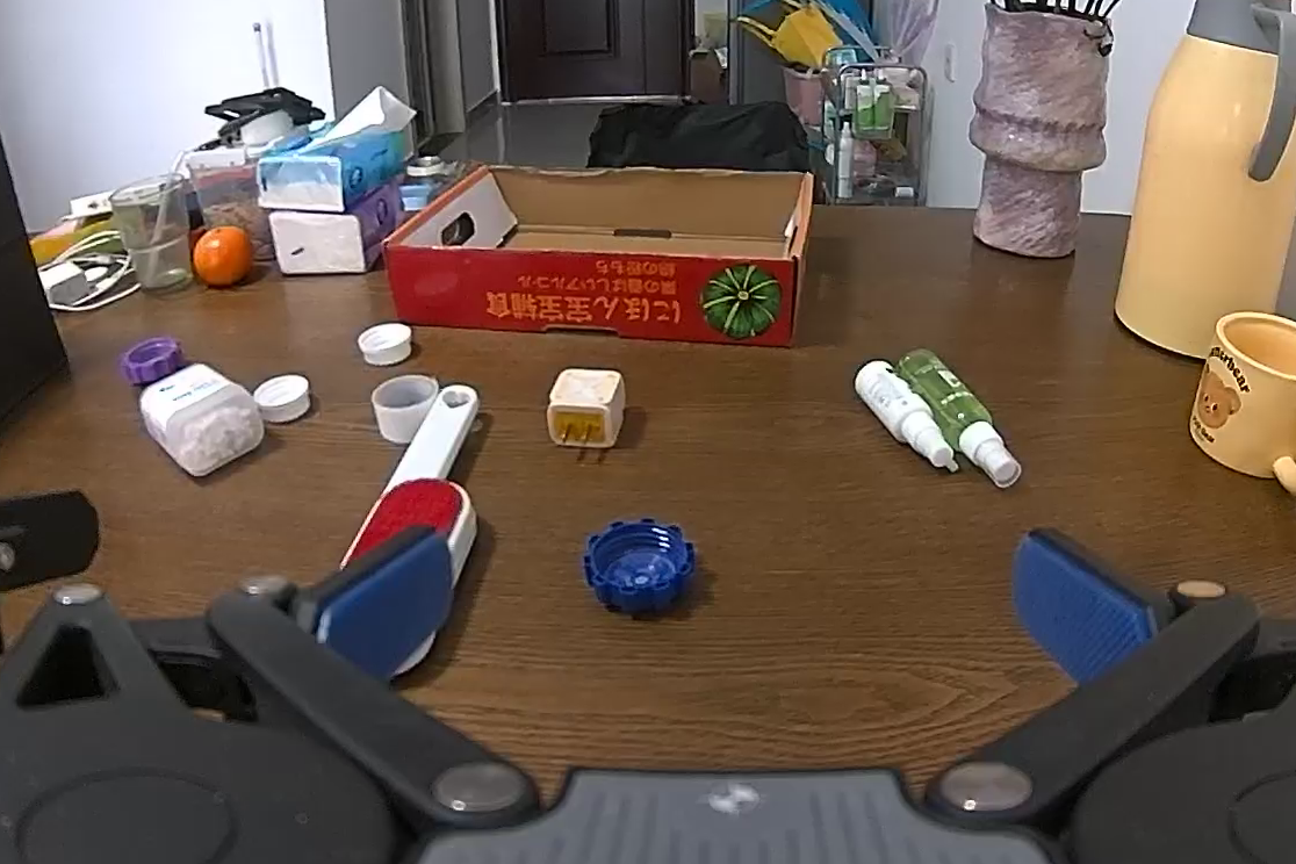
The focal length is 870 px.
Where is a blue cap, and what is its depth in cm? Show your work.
Position in the image: (639, 563)
Edge pixels: (583, 566), (695, 566)
Size in pixels = 695 − 583 = 112 px
True size ≈ 5.5 cm
Distance from the camera = focal length × true size ÷ size in pixels = 870 × 5.5 ÷ 112 = 42.7 cm
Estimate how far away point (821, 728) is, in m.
0.347
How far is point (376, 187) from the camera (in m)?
0.819
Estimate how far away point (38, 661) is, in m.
0.061
